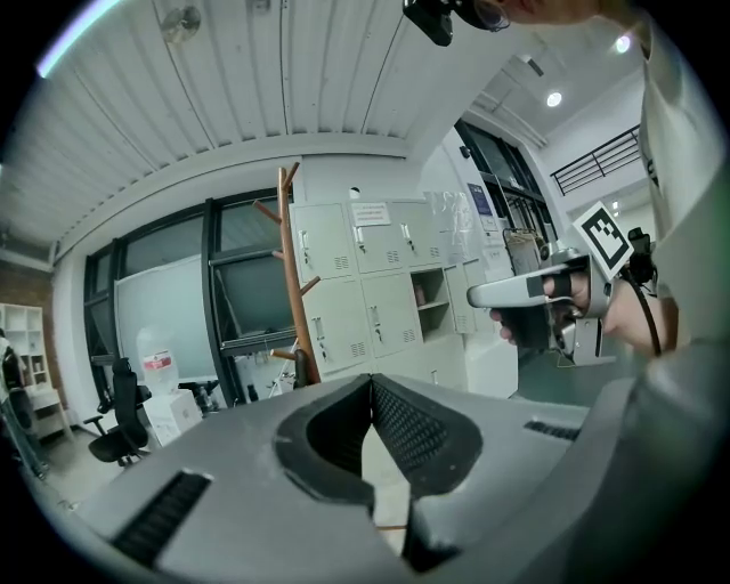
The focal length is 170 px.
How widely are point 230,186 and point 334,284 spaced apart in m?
1.620

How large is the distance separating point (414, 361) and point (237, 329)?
166.8cm

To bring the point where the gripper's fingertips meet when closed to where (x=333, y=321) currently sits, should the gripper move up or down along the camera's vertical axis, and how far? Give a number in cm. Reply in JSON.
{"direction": "down", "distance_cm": 9.6}

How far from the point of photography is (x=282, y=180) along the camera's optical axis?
0.453 metres

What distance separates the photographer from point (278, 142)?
1.212 meters

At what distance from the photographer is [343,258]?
88.1cm

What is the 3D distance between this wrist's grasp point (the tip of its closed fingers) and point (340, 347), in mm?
756

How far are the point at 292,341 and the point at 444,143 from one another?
3.112m

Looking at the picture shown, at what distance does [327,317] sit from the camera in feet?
2.694

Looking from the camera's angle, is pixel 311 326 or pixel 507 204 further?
pixel 507 204

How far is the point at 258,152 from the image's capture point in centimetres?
117.6

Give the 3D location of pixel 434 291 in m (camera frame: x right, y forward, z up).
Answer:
(0.495, 1.211, -0.006)

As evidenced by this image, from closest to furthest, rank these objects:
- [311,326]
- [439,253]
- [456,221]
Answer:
1. [311,326]
2. [439,253]
3. [456,221]

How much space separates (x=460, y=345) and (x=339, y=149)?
1.952m

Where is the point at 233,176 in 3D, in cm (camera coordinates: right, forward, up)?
(-124.2, 119.4, 107.1)

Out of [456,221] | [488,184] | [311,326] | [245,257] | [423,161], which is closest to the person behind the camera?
[311,326]

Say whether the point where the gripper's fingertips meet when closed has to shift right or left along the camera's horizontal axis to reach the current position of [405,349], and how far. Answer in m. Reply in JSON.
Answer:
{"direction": "right", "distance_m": 0.207}

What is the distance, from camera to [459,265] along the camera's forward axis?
93.8 cm

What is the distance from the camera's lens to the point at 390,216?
98.1cm

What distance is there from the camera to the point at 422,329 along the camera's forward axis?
52.81 inches

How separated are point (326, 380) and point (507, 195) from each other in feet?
13.807

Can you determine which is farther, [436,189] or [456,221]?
[436,189]

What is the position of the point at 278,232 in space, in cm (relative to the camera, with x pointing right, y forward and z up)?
(-90.8, 163.0, 60.9)

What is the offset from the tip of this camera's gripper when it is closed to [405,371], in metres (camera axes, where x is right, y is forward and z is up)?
(0.209, 0.782, -0.395)

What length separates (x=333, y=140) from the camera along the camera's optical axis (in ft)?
4.406

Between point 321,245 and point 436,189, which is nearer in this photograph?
point 321,245

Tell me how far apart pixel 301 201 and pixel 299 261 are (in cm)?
78.4
